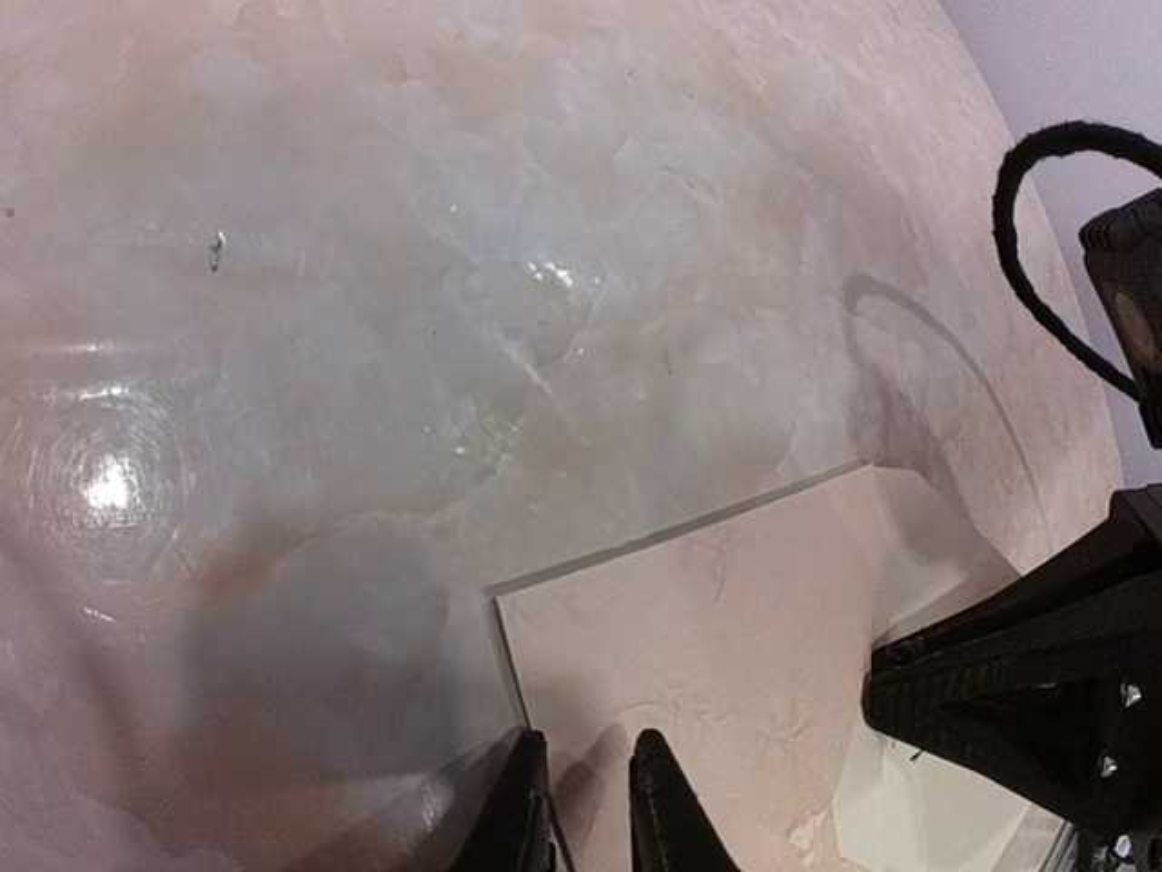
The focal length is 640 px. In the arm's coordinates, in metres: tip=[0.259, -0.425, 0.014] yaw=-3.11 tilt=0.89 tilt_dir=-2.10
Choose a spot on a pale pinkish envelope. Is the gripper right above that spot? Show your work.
Pale pinkish envelope: at (723, 636)
Spot straight below the gripper: (567, 747)
Offset right in the picture ≈ 0.036 m
Offset up in the picture ≈ 0.018 m
Picture right, in the arm's axes = (cos(yaw), sin(yaw)) = (cos(-3.11), sin(-3.11)) = (-1.000, -0.032)
Picture up, in the arm's axes = (-sin(yaw), cos(yaw)) = (0.032, -1.000)
Move = offset right × picture right + offset up × picture up = 0.036 × (-1.000, -0.032) + 0.018 × (0.032, -1.000) = (-0.035, -0.019) m
Goal = tip + move = (0.259, -0.425) + (-0.035, -0.019) = (0.224, -0.444) m
Distance to move = √((-0.035)² + (-0.019)²) = 0.040 m
Lined up (within 0.02 m)? 0.040 ≥ 0.02, so no
